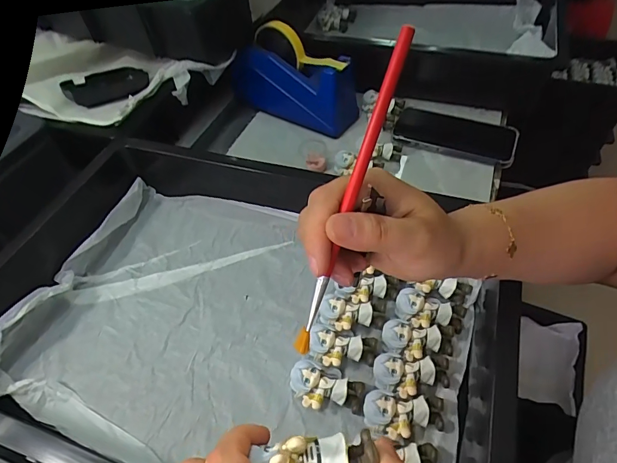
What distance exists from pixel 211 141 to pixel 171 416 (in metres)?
0.394

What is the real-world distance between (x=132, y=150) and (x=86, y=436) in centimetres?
29.0

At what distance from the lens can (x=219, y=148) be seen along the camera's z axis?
60.9 cm

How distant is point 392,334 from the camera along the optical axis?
0.367m

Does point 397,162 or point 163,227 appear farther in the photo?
point 397,162

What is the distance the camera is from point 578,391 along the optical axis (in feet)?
3.199

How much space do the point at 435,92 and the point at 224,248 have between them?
0.403 m

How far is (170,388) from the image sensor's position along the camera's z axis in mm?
372

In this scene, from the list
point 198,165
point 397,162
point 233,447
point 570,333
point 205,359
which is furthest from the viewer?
point 570,333

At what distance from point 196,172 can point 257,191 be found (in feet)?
0.250

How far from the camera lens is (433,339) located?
1.201 ft

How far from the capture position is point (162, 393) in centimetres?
36.9

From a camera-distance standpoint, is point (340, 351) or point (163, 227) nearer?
point (340, 351)

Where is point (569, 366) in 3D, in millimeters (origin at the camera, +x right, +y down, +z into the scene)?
(672, 348, 1051)

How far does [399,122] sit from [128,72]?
0.394 meters

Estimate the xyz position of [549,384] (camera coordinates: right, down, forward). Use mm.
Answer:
(610, 388, 1036)

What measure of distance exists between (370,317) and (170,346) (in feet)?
0.643

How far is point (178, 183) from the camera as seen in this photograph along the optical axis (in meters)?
0.479

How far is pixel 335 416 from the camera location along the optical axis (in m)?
0.350

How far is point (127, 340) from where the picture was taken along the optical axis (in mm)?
405

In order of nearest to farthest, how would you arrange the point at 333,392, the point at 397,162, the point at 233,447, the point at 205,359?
1. the point at 233,447
2. the point at 333,392
3. the point at 205,359
4. the point at 397,162

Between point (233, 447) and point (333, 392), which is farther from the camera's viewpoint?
point (333, 392)

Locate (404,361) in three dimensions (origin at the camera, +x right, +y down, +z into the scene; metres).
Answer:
(0.084, 0.114, 0.356)
